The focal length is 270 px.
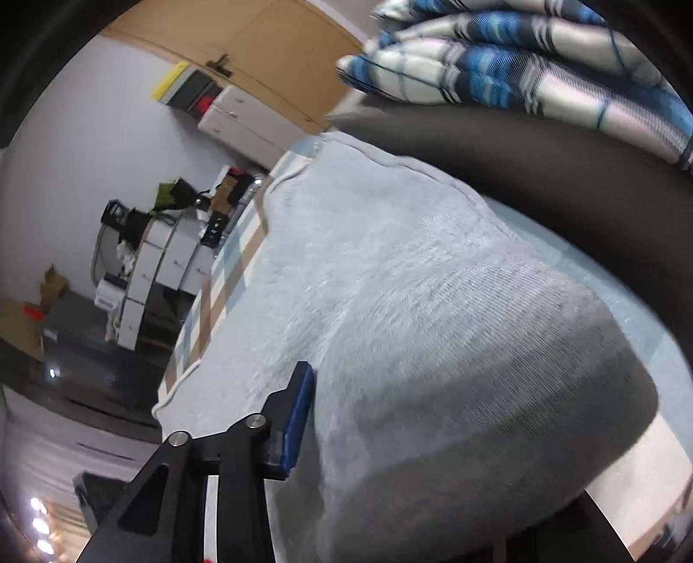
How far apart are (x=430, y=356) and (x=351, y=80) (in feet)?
0.667

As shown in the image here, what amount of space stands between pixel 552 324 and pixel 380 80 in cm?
16.8

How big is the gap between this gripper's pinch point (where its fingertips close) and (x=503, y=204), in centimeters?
13.1

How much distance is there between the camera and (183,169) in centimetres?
124.4

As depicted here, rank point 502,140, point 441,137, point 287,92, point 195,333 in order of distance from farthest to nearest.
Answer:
point 287,92, point 195,333, point 441,137, point 502,140

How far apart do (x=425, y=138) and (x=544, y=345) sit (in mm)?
146

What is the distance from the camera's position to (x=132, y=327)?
1.202m

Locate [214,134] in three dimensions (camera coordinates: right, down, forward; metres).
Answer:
(-0.654, -0.776, 0.958)

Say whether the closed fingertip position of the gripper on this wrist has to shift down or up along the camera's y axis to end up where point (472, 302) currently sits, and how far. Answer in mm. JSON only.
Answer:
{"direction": "up", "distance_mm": 36}

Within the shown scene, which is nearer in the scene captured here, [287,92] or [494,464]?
[494,464]

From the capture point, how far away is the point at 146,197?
1.206 metres

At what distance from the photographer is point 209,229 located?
1.074 meters

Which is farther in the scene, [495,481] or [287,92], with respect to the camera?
[287,92]

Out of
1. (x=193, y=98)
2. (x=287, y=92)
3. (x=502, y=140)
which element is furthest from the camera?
(x=287, y=92)

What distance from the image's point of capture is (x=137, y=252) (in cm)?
110.2

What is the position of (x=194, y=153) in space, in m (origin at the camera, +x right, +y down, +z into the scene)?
(-0.952, -0.874, 1.220)

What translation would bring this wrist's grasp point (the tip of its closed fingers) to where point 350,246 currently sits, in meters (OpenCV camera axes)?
(-0.003, -0.071, 0.040)

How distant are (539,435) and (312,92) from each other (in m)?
1.845

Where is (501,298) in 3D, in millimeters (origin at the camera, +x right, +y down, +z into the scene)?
(53, -1, 87)

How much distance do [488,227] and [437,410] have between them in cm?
8.4

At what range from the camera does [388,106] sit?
15.6 centimetres

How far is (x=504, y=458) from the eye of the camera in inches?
2.64

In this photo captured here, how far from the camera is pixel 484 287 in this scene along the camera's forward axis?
93 mm

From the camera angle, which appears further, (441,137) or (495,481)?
(441,137)

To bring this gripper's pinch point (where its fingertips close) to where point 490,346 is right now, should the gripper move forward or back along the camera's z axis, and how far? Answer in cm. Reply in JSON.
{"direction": "back", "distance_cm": 4.6}

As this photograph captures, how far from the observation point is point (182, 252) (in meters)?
1.206

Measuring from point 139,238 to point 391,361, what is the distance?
1.593 metres
